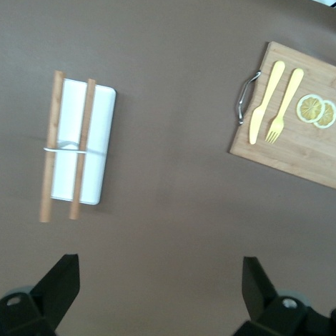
Work out how much the end effector should move sideways and vertically to point at the white tray located at <97, 157>. (in millimetres) Answer in a sentence.
Correction is 154 mm left and 47 mm up.
How far must the end effector move forward until its tips are level with the white tray located at <97, 157>? (in millimetres) Tell me briefly.
Estimated 399 mm.
